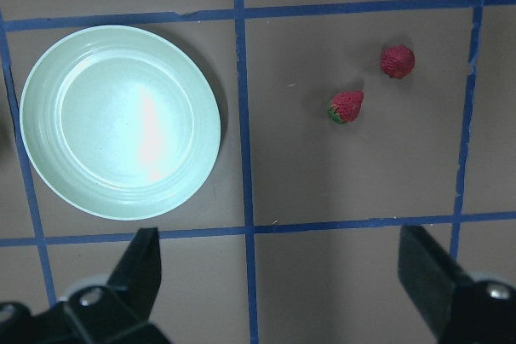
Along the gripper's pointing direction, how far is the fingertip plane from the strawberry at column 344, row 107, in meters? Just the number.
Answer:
0.250
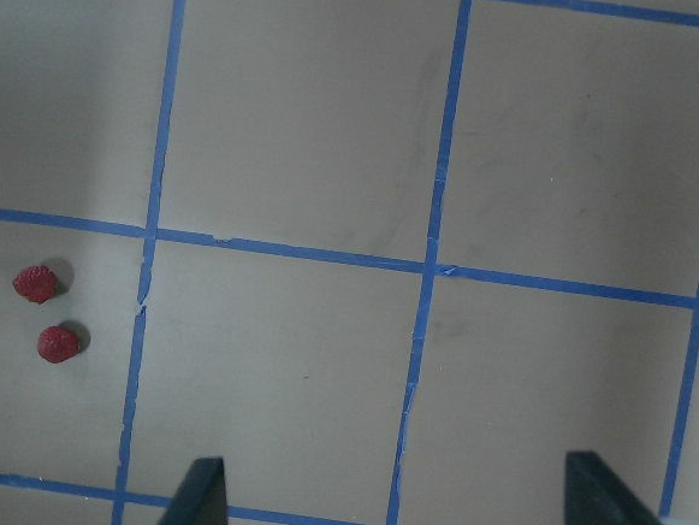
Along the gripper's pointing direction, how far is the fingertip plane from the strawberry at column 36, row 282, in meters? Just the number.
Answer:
0.300
